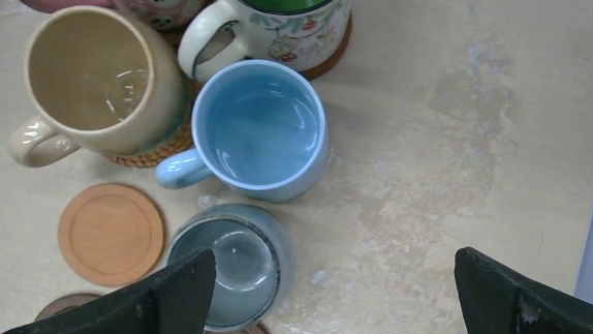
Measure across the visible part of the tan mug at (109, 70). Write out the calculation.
Physical size ~ 9.3 cm
Edges: (94, 150), (120, 14)
Apparent size = sqrt((120 - 94)**2 + (150 - 14)**2) = 138 px
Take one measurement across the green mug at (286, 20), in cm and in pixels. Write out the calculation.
Physical size ~ 11.5 cm
Edges: (193, 20), (349, 20)
Apparent size = 349 - 193 = 156 px
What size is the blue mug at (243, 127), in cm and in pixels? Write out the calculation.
Physical size ~ 9.3 cm
Edges: (191, 121), (328, 138)
Apparent size = sqrt((328 - 191)**2 + (138 - 121)**2) = 138 px
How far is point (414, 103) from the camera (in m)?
0.382
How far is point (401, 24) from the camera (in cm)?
38.0
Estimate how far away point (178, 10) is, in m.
0.326
